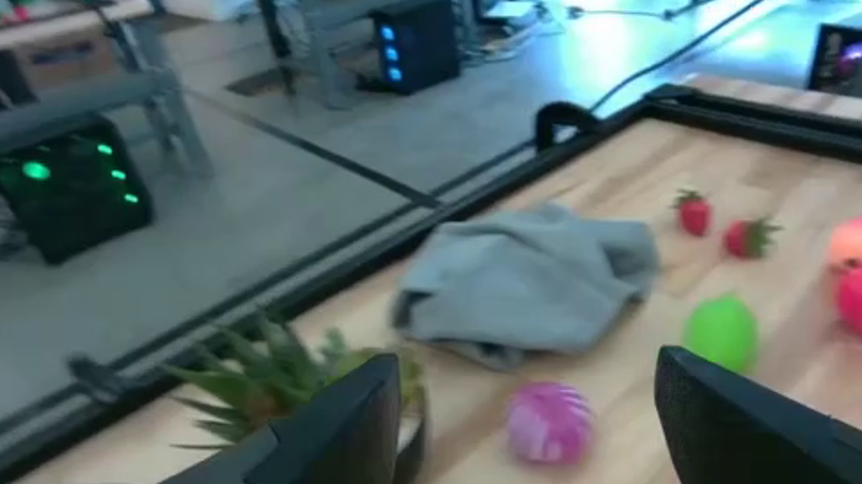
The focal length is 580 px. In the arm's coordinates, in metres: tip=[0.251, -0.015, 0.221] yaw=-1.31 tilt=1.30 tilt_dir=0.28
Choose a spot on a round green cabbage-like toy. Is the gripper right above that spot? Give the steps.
Round green cabbage-like toy: at (720, 332)
Spot straight below the gripper: below the picture
Error right in the picture: about 0.146 m
Error up in the picture: about 0.218 m
Picture right, in the arm's axes = (cos(yaw), sin(yaw)) = (cos(-1.31), sin(-1.31)) = (0.258, -0.966)
Picture up, in the arm's axes = (-sin(yaw), cos(yaw)) = (0.966, 0.258)
Move = error right * picture right + error up * picture up = 0.146 * (0.258, -0.966) + 0.218 * (0.966, 0.258) = (0.248, -0.085) m
New position = tip + move = (0.251, -0.015) + (0.248, -0.085) = (0.499, -0.100) m
Distance to move = sqrt(0.248^2 + (-0.085)^2) = 0.262 m
Lined up (within 0.02 m)? 0.262 >= 0.02, so no
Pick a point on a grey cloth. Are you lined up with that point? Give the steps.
Grey cloth: at (524, 279)
Spot straight below the gripper: below the picture
Error right in the picture: about 0.017 m
Error up in the picture: about 0.289 m
Picture right, in the arm's axes = (cos(yaw), sin(yaw)) = (cos(-1.31), sin(-1.31)) = (0.258, -0.966)
Picture up, in the arm's axes = (-sin(yaw), cos(yaw)) = (0.966, 0.258)
Move = error right * picture right + error up * picture up = 0.017 * (0.258, -0.966) + 0.289 * (0.966, 0.258) = (0.284, 0.058) m
New position = tip + move = (0.251, -0.015) + (0.284, 0.058) = (0.535, 0.043) m
Distance to move = sqrt(0.284^2 + 0.058^2) = 0.290 m
Lined up (within 0.02 m)? 0.290 >= 0.02, so no
